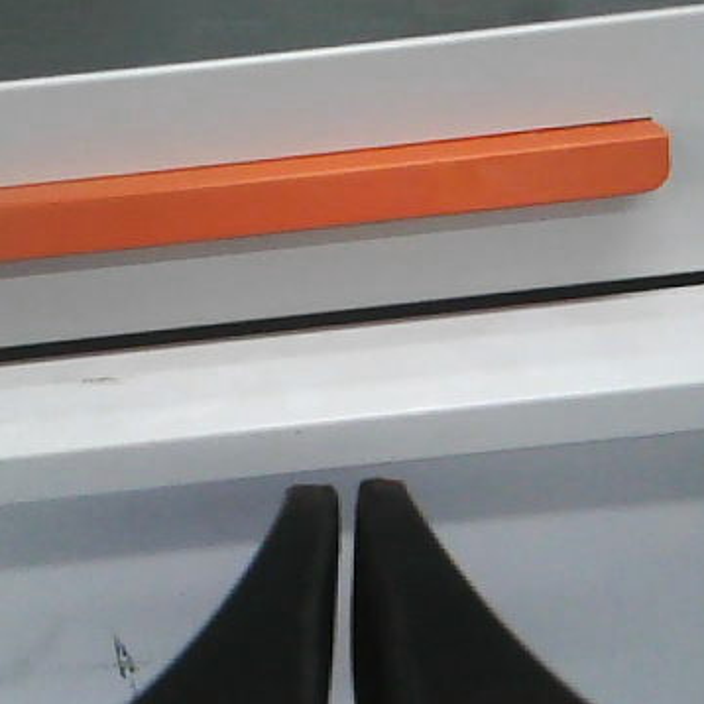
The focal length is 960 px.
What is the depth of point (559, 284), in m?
0.391
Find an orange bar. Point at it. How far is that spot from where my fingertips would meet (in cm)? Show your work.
Where the fingertips would meet: at (349, 559), depth ≈ 12.0 cm
Orange bar: at (437, 177), depth ≈ 35.0 cm
Ahead = object depth − fingertip depth = 35.0 − 12.0 = 23.0 cm
Right of the fingertips ≈ 3.2 cm
Down from the fingertips ≈ -8.1 cm
Straight-line distance = √(ahead² + right² + down²) = √(23.0² + 3.2² + (-8.1)²) = 24.6 cm
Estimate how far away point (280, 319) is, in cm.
39.4
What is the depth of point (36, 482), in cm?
34.1
